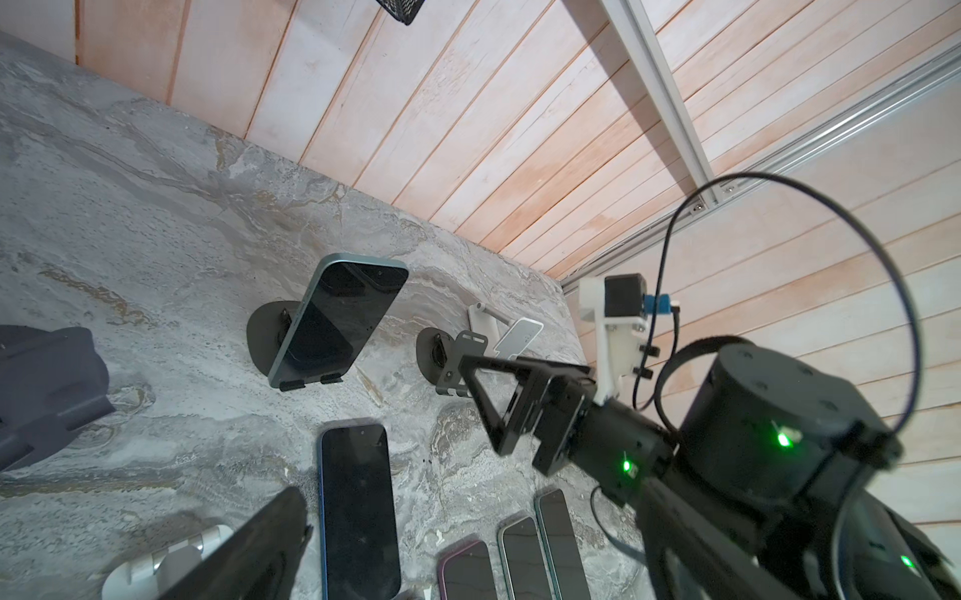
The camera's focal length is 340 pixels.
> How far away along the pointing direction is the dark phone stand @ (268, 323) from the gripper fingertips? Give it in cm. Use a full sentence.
The gripper's remaining advance to be level with the dark phone stand @ (268, 323) is 23.3 centimetres.
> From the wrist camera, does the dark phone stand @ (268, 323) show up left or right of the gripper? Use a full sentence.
The dark phone stand @ (268, 323) is positioned to the gripper's left.
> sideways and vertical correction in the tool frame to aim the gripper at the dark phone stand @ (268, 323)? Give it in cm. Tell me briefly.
The gripper should go 19.6 centimetres left and 7.3 centimetres down.
